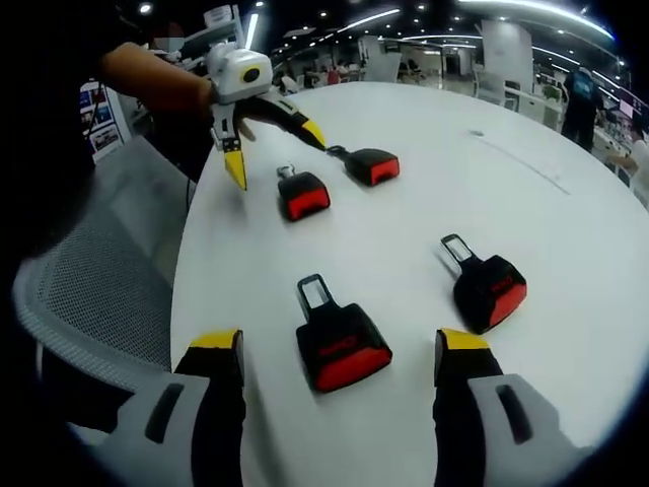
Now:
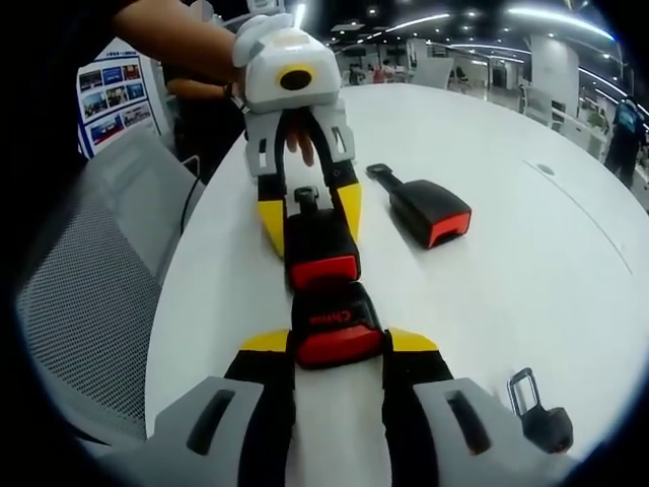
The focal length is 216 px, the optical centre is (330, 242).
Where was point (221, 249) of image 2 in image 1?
[225, 215]
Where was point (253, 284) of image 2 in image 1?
[256, 227]
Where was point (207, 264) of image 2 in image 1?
[215, 227]
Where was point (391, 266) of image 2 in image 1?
[349, 198]
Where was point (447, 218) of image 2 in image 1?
[381, 163]
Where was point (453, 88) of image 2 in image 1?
[406, 80]
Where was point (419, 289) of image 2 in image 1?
[369, 207]
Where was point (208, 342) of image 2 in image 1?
[227, 269]
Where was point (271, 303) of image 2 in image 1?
[272, 233]
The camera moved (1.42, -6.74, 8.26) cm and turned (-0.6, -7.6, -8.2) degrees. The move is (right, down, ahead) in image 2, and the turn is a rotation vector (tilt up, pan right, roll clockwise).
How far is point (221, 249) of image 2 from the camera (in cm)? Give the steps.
Match in image 1: (225, 215)
Lens distortion: too large to triangulate
Depth by eye ≈ 21.7 cm
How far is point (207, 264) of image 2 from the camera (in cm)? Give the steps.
Match in image 1: (215, 227)
Lens distortion: too large to triangulate
Depth by eye ≈ 20.4 cm
